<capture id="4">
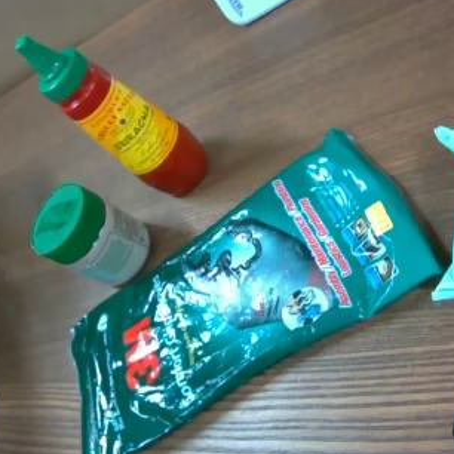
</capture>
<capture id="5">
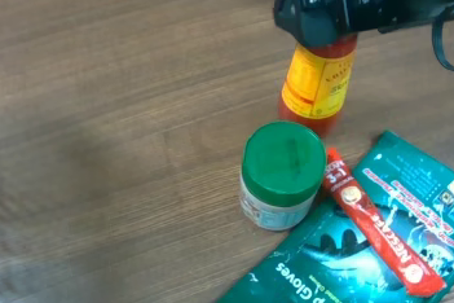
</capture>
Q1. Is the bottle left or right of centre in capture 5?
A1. right

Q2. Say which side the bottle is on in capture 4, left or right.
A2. left

